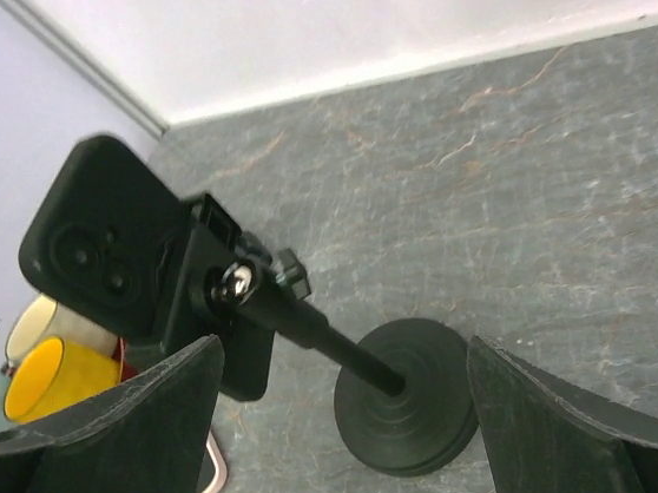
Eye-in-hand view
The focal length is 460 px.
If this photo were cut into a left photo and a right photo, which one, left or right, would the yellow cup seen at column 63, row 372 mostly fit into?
Left
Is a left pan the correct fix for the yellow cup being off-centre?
Yes
